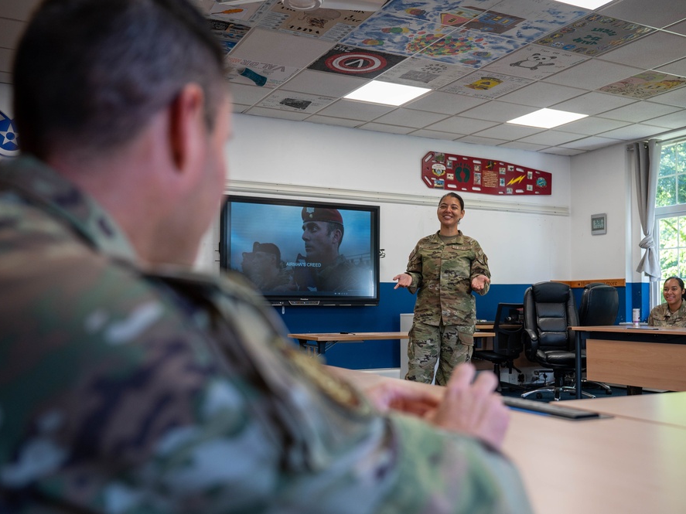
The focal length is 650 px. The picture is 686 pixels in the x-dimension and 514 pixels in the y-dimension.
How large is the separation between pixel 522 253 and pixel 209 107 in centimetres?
834

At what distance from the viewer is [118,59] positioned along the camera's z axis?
18.9 inches

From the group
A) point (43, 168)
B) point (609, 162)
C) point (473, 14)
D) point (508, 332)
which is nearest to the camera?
point (43, 168)

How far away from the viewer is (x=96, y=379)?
14.0 inches

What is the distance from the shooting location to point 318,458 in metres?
0.38

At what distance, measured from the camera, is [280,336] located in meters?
0.45

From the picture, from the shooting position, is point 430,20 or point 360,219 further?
point 360,219

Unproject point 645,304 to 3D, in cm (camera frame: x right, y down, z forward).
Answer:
(365, 57, 793)

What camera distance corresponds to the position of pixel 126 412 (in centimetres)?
35

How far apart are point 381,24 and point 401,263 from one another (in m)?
3.49

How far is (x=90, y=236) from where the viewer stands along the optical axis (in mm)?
449

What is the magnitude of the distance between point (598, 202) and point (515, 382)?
281cm

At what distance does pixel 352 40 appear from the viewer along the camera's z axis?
505 centimetres

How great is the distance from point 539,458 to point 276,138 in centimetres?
640

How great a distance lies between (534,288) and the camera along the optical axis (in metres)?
6.43

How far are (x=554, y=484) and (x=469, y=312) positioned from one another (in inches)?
163

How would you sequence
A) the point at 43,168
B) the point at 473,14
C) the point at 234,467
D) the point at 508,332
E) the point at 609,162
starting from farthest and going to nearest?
the point at 609,162, the point at 508,332, the point at 473,14, the point at 43,168, the point at 234,467

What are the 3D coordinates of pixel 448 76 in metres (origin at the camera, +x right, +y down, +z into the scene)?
(0.93, -1.61, 5.82)

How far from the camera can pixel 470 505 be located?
44cm

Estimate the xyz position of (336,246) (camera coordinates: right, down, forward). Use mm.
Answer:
(-77, -111, 7215)

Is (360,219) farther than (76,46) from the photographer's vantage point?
Yes

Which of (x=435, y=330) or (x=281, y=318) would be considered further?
(x=281, y=318)

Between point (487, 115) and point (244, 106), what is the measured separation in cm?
256
